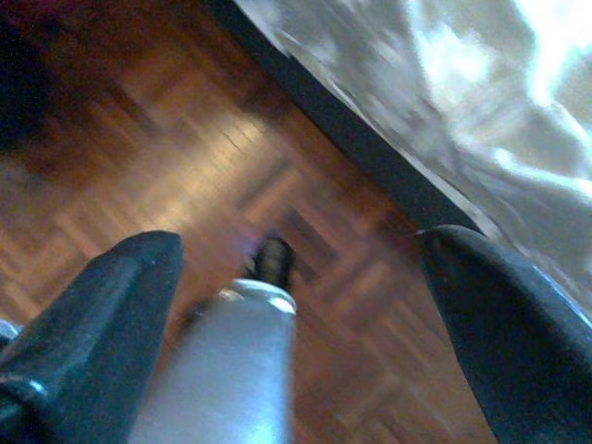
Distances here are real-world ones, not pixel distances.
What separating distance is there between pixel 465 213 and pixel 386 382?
1.264 ft

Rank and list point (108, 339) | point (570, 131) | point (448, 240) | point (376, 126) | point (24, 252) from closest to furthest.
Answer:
point (108, 339), point (448, 240), point (570, 131), point (376, 126), point (24, 252)

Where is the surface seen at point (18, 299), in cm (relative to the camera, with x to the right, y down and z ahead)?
(-50.5, 15.1, 65.9)

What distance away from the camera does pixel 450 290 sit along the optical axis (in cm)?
8.9

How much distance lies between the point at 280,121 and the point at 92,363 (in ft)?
2.09

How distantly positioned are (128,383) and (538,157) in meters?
0.29

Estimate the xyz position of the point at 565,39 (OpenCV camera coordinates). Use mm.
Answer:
(165, -108, 226)

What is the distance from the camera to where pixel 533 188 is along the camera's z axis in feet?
0.90

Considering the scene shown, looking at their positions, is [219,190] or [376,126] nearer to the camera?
[376,126]

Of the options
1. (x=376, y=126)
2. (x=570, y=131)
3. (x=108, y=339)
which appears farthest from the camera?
(x=376, y=126)

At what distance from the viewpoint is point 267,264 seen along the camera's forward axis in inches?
25.13

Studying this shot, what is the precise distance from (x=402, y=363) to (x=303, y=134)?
0.45 metres

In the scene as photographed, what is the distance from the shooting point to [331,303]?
66.7 cm

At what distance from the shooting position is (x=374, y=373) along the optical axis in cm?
66.5

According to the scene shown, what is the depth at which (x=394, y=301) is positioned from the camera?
2.187 ft

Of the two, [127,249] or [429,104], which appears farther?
[429,104]

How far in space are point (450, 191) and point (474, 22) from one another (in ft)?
0.69

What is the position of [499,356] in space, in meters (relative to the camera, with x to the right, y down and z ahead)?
(0.039, 0.027, 0.071)

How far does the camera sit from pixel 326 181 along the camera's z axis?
0.67 meters

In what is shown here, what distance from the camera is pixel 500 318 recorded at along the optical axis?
0.07m

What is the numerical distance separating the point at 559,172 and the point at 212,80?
0.57m

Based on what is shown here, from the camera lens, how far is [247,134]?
2.181ft

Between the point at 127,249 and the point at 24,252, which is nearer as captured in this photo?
the point at 127,249
